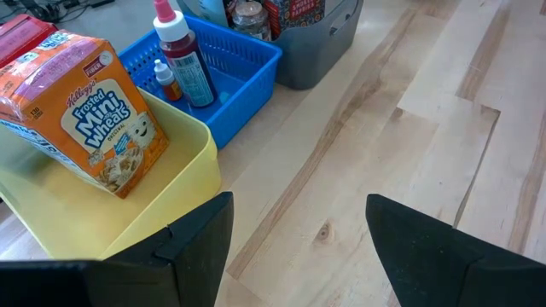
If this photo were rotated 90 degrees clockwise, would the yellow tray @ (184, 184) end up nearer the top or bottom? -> Top.
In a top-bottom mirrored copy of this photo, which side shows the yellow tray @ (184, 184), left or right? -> Left.
